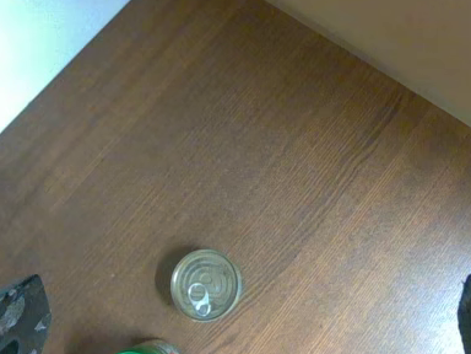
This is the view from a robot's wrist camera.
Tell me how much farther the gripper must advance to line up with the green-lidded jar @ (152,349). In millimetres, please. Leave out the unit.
205
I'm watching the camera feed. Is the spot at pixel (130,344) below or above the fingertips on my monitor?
below
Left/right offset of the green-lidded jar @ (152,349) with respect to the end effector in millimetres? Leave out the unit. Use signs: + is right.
-105
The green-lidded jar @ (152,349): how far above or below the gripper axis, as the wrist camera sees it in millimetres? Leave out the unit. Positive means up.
-275
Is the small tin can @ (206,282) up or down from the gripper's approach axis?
down
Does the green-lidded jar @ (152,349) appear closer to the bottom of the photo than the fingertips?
yes
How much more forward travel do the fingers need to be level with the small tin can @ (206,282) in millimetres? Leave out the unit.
264
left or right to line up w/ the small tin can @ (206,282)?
left
